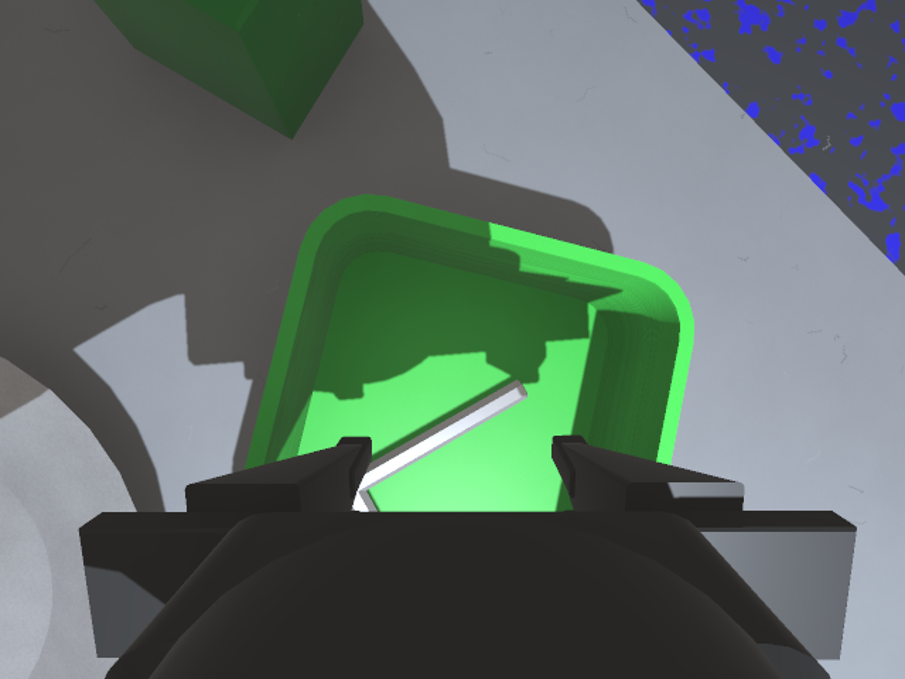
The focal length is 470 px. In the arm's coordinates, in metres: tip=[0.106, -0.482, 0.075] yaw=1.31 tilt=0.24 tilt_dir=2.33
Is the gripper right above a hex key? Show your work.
Hex key: at (436, 440)
Where the gripper would land: (452, 434)
Offset right in the picture ≈ -0.006 m
Offset up in the picture ≈ -0.002 m
Picture right, in the arm's axes = (cos(yaw), sin(yaw)) = (cos(1.31), sin(1.31)) = (0.258, 0.966)
Picture up, in the arm's axes = (-sin(yaw), cos(yaw)) = (-0.966, 0.258)
Move = offset right * picture right + offset up * picture up = -0.006 * (0.258, 0.966) + (-0.002) * (-0.966, 0.258) = (0.000, -0.006) m
Goal = tip + move = (0.106, -0.482) + (0.000, -0.006) = (0.106, -0.488) m
Distance to move = sqrt(0.000^2 + (-0.006)^2) = 0.006 m
Lined up (within 0.02 m)? 0.006 < 0.02, so yes
